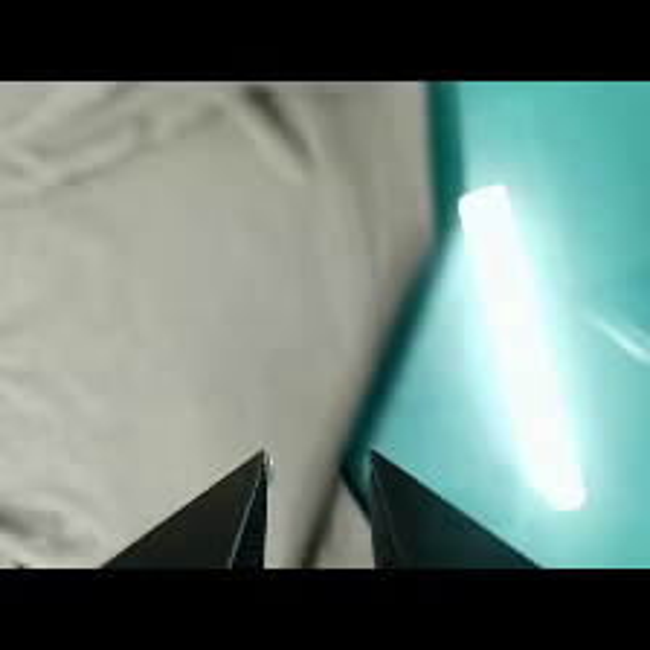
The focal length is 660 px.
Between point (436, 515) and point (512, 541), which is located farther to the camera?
point (512, 541)

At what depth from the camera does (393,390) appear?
0.292 m

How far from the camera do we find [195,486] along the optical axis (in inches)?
15.42

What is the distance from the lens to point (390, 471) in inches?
6.94

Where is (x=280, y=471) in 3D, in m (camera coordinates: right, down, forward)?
(-0.001, 0.058, 0.348)

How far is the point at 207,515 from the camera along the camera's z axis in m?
0.151

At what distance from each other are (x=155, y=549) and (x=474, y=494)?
186 mm

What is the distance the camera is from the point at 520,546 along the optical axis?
0.278m

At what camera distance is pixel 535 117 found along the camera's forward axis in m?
0.226

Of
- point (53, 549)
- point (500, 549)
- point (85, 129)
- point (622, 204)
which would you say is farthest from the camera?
point (53, 549)

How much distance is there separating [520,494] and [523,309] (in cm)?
7.8

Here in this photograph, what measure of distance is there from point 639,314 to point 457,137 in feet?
0.292

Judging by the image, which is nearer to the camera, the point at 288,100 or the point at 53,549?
the point at 288,100

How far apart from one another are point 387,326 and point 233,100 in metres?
0.121

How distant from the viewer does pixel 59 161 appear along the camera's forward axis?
372 millimetres

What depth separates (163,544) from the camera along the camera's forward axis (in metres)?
0.137

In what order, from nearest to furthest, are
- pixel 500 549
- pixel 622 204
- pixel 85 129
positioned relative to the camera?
pixel 500 549
pixel 622 204
pixel 85 129

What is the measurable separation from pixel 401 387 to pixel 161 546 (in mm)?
174

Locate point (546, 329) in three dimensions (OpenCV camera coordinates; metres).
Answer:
(0.097, -0.012, 0.245)

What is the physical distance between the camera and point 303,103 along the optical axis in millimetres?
274

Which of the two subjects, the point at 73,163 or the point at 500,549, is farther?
the point at 73,163

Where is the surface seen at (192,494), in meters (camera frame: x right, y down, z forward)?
(-0.053, 0.080, 0.395)
